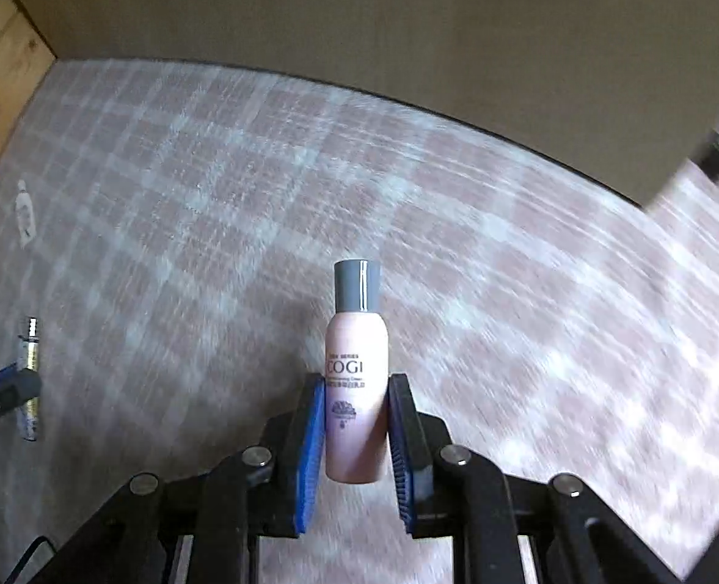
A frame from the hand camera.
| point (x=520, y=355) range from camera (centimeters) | 14.0 |
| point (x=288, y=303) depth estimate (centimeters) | 16.2 |
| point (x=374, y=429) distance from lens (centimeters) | 11.1 |
